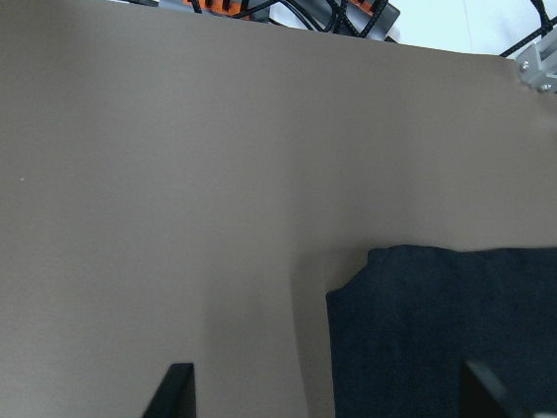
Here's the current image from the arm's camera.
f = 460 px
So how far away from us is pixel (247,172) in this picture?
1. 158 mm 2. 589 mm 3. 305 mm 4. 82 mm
3. 305 mm
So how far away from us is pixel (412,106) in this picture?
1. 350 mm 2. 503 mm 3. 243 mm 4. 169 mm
1. 350 mm
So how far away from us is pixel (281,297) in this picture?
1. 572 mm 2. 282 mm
2. 282 mm
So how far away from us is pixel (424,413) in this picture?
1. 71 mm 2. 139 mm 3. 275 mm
3. 275 mm
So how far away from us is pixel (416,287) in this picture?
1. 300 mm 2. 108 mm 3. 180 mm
1. 300 mm
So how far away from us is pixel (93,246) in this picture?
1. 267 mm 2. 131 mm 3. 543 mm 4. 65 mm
1. 267 mm
